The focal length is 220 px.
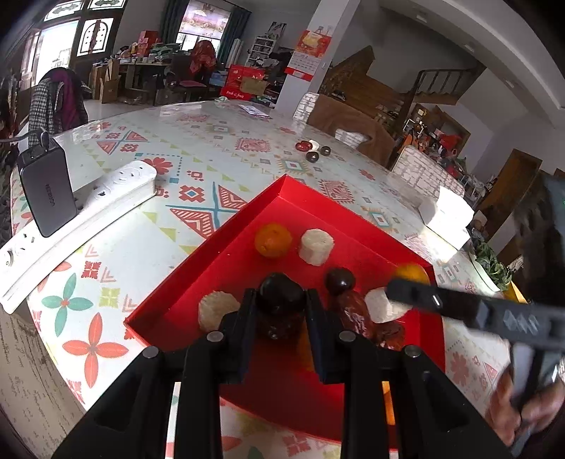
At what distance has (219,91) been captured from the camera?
2.72 meters

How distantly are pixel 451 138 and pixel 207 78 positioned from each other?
3.80m

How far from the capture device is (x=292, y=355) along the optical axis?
0.14 meters

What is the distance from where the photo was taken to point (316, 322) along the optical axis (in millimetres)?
89

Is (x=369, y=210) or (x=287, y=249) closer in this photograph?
(x=287, y=249)

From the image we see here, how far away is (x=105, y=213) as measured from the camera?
0.15m

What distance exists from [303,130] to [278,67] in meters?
2.33

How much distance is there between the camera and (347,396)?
2.10 inches

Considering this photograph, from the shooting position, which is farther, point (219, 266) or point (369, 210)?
point (369, 210)

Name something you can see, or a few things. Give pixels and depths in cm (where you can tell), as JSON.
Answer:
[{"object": "red tray", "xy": [247, 219]}, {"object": "red date", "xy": [355, 314], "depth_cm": 15.6}, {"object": "dark charger", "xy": [48, 192]}, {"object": "white box", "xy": [446, 215], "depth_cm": 40.1}, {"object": "white power strip", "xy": [81, 215]}, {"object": "dark round fruit", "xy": [280, 291], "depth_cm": 11.3}]

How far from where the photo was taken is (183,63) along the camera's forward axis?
218.7 centimetres

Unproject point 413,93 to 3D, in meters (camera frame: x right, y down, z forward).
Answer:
(2.312, -2.537, 2.660)

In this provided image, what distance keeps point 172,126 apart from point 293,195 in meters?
0.30

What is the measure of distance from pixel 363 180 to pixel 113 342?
51.7 centimetres

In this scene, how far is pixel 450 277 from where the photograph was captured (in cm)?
31.8

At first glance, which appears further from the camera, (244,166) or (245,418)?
(244,166)

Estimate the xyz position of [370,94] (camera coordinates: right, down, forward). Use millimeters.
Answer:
(1643, -2646, 3115)

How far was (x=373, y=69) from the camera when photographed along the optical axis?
10.754 feet
